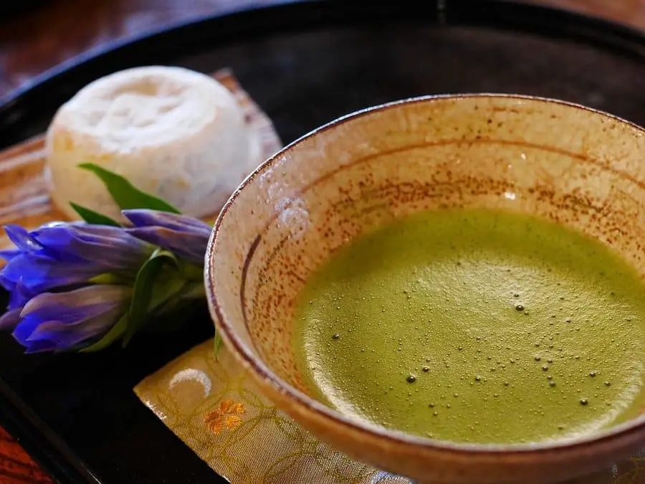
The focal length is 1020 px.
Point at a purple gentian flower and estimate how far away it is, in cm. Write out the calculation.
Pixel: (170, 232)
Endpoints: (121, 212), (207, 244)
Apparent size = √((207 - 121)² + (244 - 212)²) = 92 px
Physical size ≈ 2.1 cm
Depth = focal length × physical size / apparent size = 1020 × 2.1 / 92 = 23.3 cm
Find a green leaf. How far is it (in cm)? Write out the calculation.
Pixel: (127, 191)
Endpoints: (79, 165), (178, 213)
Apparent size = √((178 - 79)² + (213 - 165)²) = 110 px
Physical size ≈ 2.8 cm
Depth = focal length × physical size / apparent size = 1020 × 2.8 / 110 = 26.0 cm
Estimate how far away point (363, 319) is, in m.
0.223
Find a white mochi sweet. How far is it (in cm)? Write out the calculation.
Pixel: (150, 141)
Endpoints: (47, 145), (254, 137)
Apparent size = √((254 - 47)² + (145 - 137)²) = 207 px
Physical size ≈ 5.7 cm
Depth = focal length × physical size / apparent size = 1020 × 5.7 / 207 = 28.1 cm
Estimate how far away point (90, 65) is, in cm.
32.7
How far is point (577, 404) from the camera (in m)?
0.204
